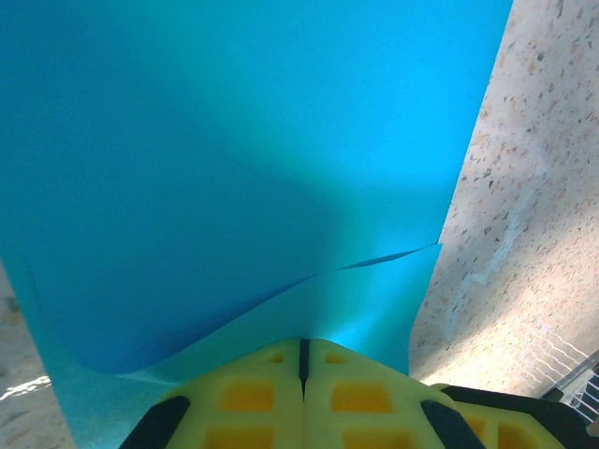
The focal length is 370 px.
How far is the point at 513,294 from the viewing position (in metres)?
0.172

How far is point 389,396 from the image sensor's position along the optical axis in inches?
2.57

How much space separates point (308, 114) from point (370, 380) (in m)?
0.051

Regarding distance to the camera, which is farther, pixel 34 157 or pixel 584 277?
pixel 584 277

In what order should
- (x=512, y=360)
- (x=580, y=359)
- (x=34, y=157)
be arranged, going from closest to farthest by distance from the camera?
1. (x=34, y=157)
2. (x=512, y=360)
3. (x=580, y=359)

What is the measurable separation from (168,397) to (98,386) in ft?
0.042

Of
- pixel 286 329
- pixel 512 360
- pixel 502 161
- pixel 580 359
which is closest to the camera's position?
pixel 286 329

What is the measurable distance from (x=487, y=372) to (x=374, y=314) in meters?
0.154

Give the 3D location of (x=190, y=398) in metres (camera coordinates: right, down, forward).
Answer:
(-0.019, 0.031, 0.064)

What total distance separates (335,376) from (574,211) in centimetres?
15.6

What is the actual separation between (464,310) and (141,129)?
0.139 metres

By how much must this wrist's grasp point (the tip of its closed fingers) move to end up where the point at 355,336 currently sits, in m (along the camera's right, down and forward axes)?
(0.015, -0.001, 0.013)

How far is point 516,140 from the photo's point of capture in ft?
0.348

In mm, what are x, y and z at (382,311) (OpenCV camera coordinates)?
(25, 26, 108)

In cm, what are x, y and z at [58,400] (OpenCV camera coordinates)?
(-4.1, 3.0, 6.1)

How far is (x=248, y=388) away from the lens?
0.229 ft

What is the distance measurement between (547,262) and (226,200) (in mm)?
181

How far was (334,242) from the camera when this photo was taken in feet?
0.269

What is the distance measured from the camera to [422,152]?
0.275 feet

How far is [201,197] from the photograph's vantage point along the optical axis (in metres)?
0.059

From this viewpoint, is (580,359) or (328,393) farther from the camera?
(580,359)

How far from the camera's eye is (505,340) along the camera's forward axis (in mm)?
204

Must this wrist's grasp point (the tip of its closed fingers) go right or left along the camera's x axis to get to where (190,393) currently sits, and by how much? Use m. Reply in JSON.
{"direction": "left", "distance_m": 0.021}

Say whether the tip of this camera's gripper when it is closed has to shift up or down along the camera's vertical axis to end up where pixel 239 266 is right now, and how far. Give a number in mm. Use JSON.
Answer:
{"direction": "up", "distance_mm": 26}

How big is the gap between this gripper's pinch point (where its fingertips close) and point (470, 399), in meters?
0.062

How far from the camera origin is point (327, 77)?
61mm

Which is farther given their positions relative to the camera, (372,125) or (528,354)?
(528,354)
